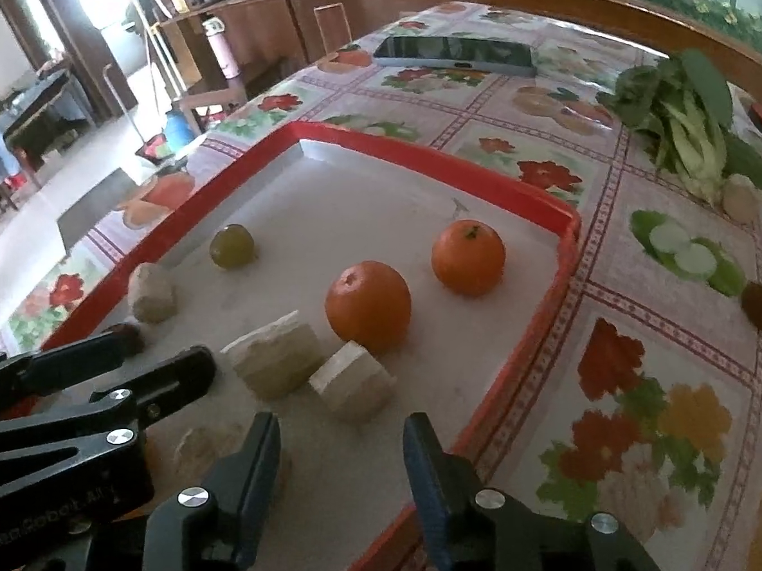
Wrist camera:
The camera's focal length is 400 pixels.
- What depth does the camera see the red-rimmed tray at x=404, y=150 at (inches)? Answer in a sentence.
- Looking through the camera, the red-rimmed tray at x=404, y=150 is about 8.2 in away.
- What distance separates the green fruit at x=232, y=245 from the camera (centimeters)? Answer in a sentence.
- The range from the camera to the green fruit at x=232, y=245 is 20.8 cm.
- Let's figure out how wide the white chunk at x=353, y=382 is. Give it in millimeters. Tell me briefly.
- Width-wise, the white chunk at x=353, y=382 comes in at 25 mm.
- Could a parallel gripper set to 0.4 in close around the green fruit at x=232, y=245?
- no
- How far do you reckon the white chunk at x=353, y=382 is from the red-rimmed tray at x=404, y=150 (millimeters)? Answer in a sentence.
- Measured point to point, the white chunk at x=353, y=382 and the red-rimmed tray at x=404, y=150 are 140 mm apart.
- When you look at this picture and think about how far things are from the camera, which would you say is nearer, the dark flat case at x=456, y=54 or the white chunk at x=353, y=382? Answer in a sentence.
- In this photo, of the dark flat case at x=456, y=54 and the white chunk at x=353, y=382, the one closer to the camera is the white chunk.
